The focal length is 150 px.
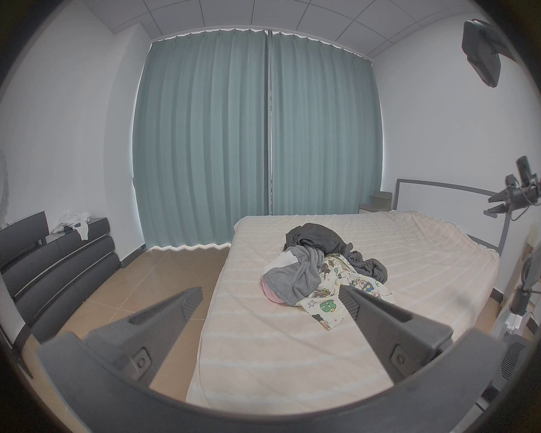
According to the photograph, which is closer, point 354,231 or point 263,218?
point 354,231

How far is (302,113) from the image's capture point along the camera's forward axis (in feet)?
4.782

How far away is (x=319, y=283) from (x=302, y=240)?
0.597 feet

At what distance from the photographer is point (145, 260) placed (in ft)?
4.425

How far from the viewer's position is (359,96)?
1.479 metres

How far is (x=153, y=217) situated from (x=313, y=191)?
78.61 inches

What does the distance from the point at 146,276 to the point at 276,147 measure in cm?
189.4

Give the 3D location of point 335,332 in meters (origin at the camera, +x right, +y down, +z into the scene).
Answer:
(0.166, 0.293, 0.288)

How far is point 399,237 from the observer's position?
82.2 centimetres

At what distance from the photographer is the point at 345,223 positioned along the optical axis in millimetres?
1180

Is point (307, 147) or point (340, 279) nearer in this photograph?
point (340, 279)

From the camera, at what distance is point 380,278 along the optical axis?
1.363ft

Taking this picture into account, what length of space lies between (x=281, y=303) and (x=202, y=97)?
6.390 feet

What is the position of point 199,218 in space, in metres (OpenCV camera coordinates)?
(-0.835, 0.030, 1.616)

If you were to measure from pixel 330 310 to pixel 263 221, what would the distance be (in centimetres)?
97.0

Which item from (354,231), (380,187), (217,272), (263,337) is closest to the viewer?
(263,337)

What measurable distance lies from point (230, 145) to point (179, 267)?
1380mm

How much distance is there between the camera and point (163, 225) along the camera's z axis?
154.9cm

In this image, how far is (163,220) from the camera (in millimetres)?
1532

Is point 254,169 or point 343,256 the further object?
point 254,169

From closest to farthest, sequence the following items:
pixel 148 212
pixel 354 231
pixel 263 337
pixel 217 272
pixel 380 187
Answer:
pixel 263 337 < pixel 354 231 < pixel 217 272 < pixel 148 212 < pixel 380 187

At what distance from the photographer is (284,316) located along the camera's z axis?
35.9 centimetres

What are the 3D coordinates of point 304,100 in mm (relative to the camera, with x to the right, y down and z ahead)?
(412, -1371, 1419)
